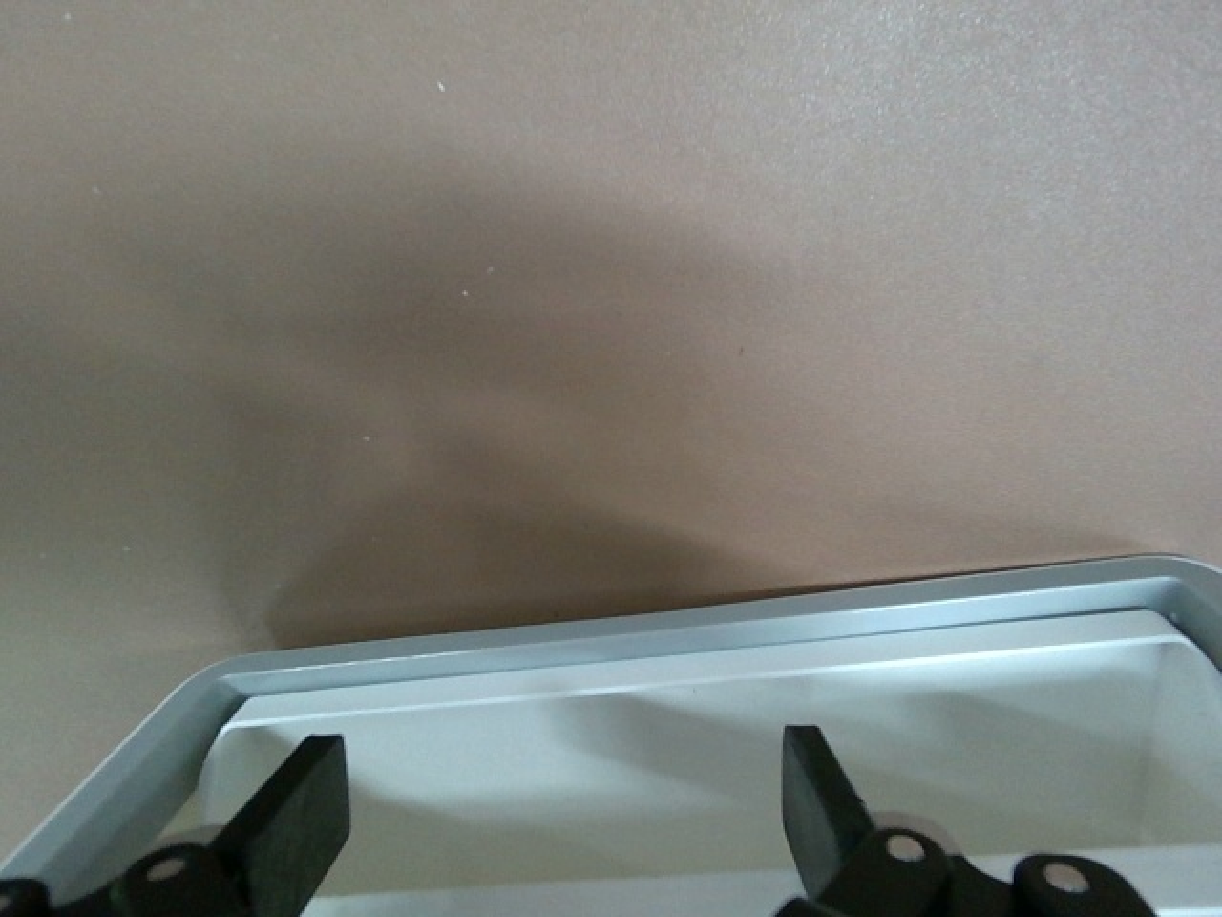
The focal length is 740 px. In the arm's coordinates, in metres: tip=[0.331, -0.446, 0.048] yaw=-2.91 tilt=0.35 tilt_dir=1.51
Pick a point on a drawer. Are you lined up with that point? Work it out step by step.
Drawer: at (669, 640)
Going straight down, the gripper lands at: (593, 634)
Error right in the picture ≈ 0.020 m
Error up in the picture ≈ 0.001 m
Picture right, in the arm's axes = (cos(yaw), sin(yaw)) = (cos(-2.91), sin(-2.91)) = (-0.973, -0.230)
Picture up, in the arm's axes = (-sin(yaw), cos(yaw)) = (0.230, -0.973)
Move = error right × picture right + error up × picture up = 0.020 × (-0.973, -0.230) + 0.001 × (0.230, -0.973) = (-0.019, -0.006) m
New position = tip + move = (0.331, -0.446) + (-0.019, -0.006) = (0.312, -0.452) m
Distance to move = √((-0.019)² + (-0.006)²) = 0.01992 m
Lined up (within 0.02 m)? 0.01992 < 0.02, so yes
